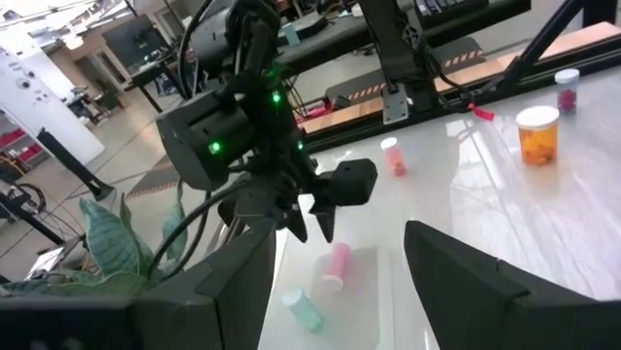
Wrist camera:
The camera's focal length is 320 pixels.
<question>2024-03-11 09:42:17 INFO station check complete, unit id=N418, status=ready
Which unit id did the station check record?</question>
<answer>N418</answer>
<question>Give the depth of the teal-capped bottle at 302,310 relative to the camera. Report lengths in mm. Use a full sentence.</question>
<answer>Relative to the camera, the teal-capped bottle at 302,310 sits at a depth of 344 millimeters.</answer>
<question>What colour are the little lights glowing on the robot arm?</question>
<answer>Green</answer>
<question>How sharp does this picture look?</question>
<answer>Rather soft and slightly blurry</answer>
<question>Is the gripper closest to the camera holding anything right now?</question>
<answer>No, its jaws are open with nothing between them.</answer>
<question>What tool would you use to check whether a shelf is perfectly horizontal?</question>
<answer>A spirit level</answer>
